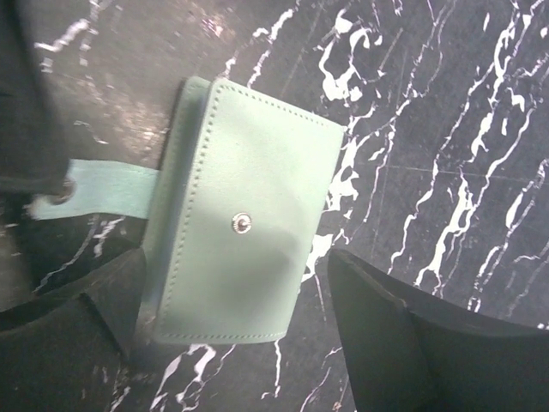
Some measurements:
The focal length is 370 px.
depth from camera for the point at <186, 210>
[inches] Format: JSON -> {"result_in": 5.5}
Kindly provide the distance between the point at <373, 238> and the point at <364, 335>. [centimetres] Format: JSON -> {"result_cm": 11.9}
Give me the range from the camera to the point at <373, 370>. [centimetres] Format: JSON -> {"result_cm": 10.3}
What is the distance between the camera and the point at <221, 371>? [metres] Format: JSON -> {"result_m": 0.188}
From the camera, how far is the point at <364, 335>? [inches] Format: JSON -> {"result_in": 4.3}
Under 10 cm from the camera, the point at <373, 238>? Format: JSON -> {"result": false}
